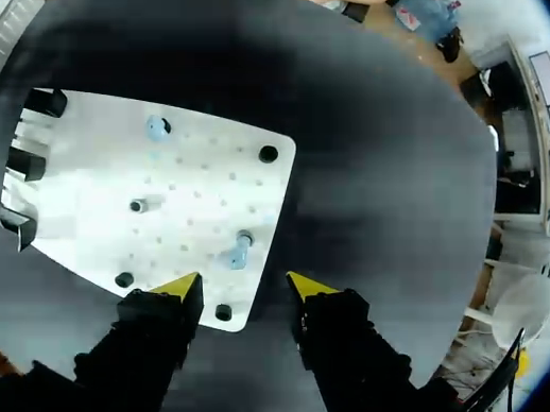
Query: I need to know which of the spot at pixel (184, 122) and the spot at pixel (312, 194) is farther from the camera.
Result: The spot at pixel (312, 194)
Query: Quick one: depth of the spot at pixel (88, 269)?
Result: 13.6 centimetres
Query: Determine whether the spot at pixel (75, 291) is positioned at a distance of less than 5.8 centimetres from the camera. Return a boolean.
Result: False
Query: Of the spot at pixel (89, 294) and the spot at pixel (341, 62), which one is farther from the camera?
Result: The spot at pixel (341, 62)
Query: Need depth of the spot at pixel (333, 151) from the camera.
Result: 18.1 centimetres
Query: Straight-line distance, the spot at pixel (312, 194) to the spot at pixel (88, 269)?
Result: 20.0 centimetres
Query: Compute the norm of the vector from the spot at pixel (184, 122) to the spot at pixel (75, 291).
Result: 18.8 centimetres
